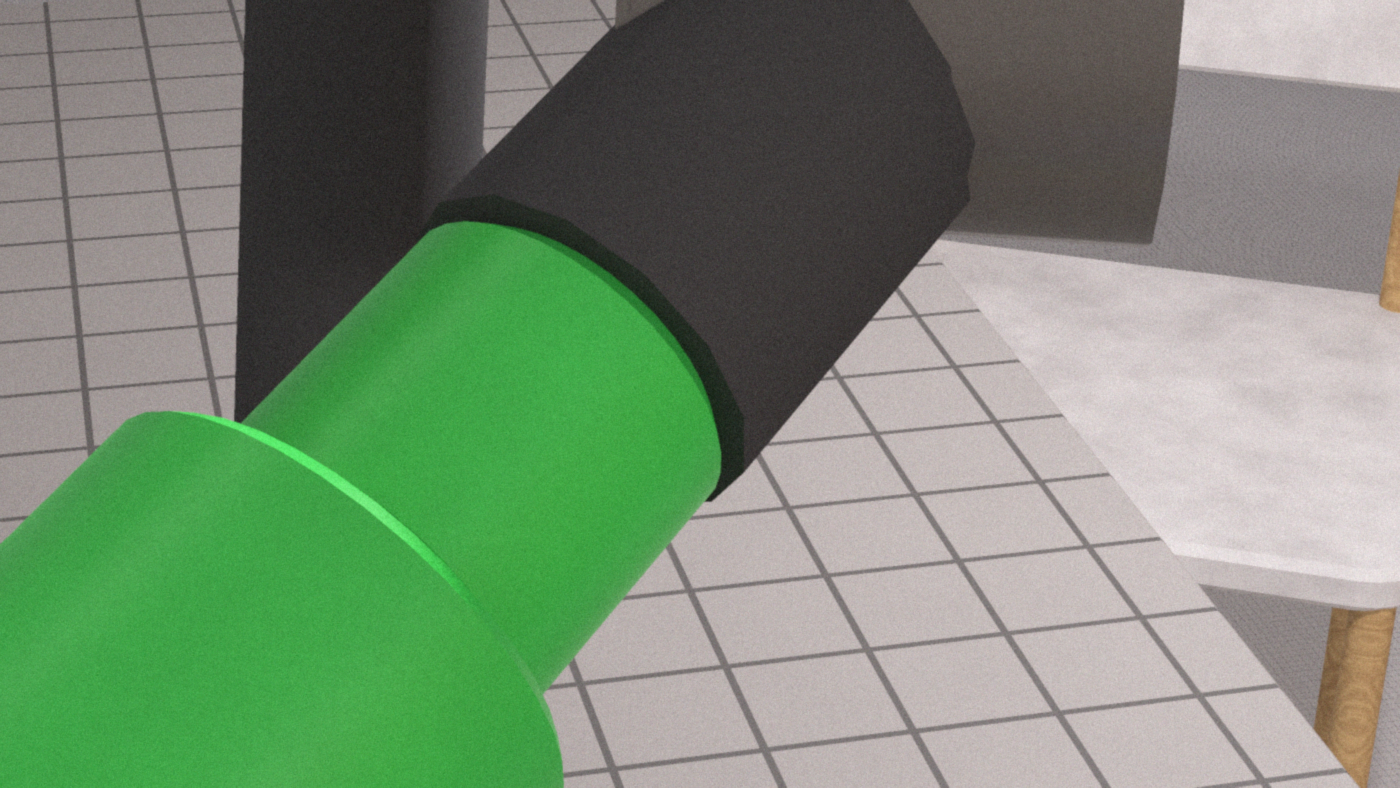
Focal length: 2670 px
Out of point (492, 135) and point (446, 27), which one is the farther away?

point (492, 135)

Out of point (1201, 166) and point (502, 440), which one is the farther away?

point (1201, 166)

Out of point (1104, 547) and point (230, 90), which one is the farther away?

point (230, 90)

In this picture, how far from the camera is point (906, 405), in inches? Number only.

37.8

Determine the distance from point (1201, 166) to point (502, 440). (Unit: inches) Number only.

126.6

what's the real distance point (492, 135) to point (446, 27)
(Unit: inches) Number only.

27.1

